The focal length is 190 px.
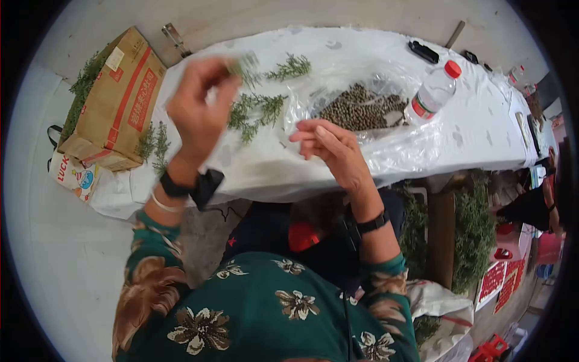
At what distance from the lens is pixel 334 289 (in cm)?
28.4

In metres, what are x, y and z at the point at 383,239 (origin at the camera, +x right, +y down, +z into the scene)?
(0.173, 0.100, 0.295)

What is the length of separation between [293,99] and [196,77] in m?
0.28

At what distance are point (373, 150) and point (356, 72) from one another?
0.725 ft

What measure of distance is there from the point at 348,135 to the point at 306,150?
72mm

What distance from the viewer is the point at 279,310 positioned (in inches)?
7.77

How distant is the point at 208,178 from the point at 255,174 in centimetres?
14.2

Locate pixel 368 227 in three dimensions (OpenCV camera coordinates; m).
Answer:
(0.140, 0.075, 0.296)

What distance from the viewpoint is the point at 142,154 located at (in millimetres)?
429

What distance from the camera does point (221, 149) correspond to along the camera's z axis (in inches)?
16.23

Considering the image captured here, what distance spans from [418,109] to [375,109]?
0.11m

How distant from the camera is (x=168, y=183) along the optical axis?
0.723 ft

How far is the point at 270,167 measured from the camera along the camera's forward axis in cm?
38.8

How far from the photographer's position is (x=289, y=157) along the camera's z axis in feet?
1.27

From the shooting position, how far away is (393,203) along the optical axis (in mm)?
374

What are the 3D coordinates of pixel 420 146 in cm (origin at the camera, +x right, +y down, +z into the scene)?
(31.9, -9.4, 35.7)

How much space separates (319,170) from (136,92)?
0.59 metres

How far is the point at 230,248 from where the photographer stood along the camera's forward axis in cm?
53.3
